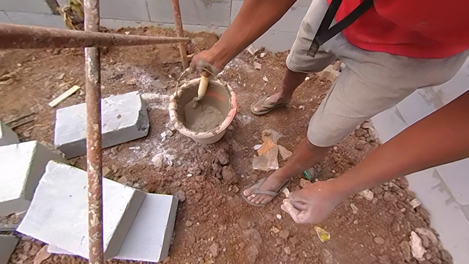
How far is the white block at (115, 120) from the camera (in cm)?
86.6
